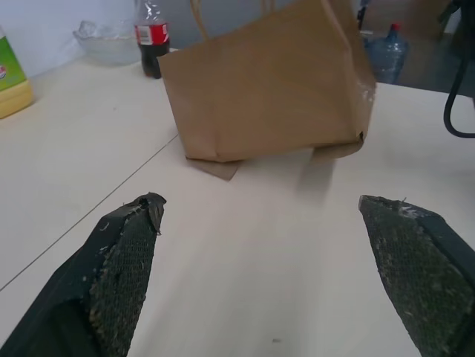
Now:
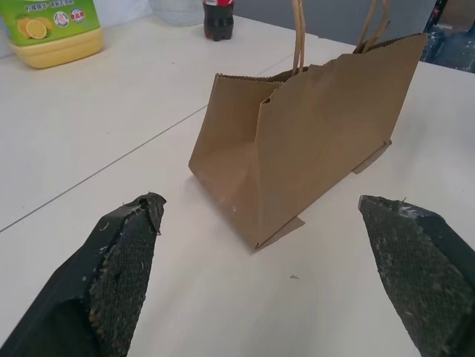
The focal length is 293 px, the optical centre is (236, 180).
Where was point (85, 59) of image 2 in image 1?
[15, 115]
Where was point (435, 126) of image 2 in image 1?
[381, 142]
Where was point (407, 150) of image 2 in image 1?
[362, 172]
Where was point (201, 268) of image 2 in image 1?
[181, 347]
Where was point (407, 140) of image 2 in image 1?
[360, 161]
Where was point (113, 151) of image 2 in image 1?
[61, 222]
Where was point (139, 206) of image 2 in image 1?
on the gripper
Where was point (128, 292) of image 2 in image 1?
on the gripper
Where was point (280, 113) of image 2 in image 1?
moved
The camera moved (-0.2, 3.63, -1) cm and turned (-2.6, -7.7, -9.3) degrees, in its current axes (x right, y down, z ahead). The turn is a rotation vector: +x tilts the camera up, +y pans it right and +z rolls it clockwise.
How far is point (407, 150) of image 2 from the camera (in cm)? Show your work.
Match in image 1: (362, 172)
Lens distortion: small
Without the rotation = (362, 172) rotated by (2.6, 7.7, 9.3) degrees = (413, 183)
Disparity in y = 183 − 150 = 33 px
Pixels from centre = 183 − 180 = 3 px
Depth = (focal length × move down − pixels from centre × move ahead) ÷ disparity = (293 × 3.63 − 3 × (-1)) ÷ 33 = (1063.59 − (-3)) ÷ 33 = 1066.59 ÷ 33 = 32.3 cm
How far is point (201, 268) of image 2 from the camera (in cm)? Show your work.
Match in image 1: (181, 347)
Lens distortion: small
Without the rotation = (181, 347) rotated by (2.6, 7.7, 9.3) degrees = (198, 319)
Disparity in y = 319 − 268 = 51 px
Pixels from centre = 319 − 180 = 139 px
Depth = (focal length × move down − pixels from centre × move ahead) ÷ disparity = (293 × 3.63 − 139 × (-1)) ÷ 51 = (1063.59 − (-139)) ÷ 51 = 1202.59 ÷ 51 = 23.6 cm
